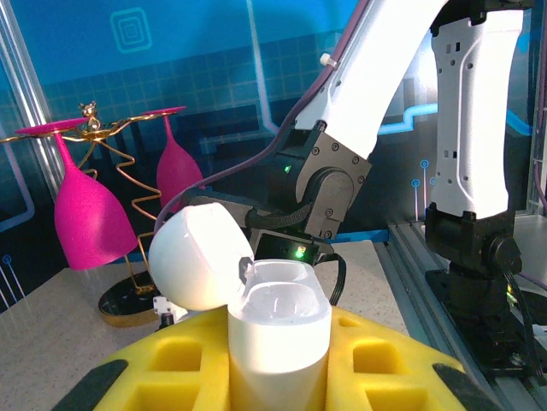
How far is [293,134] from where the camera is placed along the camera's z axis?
0.952ft

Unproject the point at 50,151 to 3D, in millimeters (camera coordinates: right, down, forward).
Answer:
(-500, -121, 739)

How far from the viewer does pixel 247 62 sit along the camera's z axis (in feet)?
2.156

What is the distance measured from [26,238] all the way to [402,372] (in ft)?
2.732

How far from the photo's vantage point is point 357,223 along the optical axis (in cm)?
73.0

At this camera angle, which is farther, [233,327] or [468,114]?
[468,114]

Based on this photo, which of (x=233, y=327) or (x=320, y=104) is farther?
(x=320, y=104)

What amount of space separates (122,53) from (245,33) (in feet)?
0.852

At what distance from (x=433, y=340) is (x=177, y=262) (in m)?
0.434

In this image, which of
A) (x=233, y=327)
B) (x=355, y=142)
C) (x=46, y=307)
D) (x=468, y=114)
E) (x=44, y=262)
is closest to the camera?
(x=233, y=327)

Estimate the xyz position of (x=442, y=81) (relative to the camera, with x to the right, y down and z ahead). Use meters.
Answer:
(0.175, -0.128, 0.342)

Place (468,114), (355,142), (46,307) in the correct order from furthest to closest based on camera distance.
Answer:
1. (46,307)
2. (468,114)
3. (355,142)

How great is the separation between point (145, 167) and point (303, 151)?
0.579 metres

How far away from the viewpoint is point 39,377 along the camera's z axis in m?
0.437

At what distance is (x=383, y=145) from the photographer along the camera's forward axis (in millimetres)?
673

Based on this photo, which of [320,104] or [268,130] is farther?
[268,130]

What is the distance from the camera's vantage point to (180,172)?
21.85 inches

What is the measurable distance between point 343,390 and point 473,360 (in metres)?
0.391

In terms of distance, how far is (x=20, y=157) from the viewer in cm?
69.6

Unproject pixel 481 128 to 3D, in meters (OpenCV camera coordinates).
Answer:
(0.206, -0.076, 0.326)

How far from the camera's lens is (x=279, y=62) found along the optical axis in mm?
651

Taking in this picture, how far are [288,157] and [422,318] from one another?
1.035 feet

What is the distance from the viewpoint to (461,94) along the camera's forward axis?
32.5cm
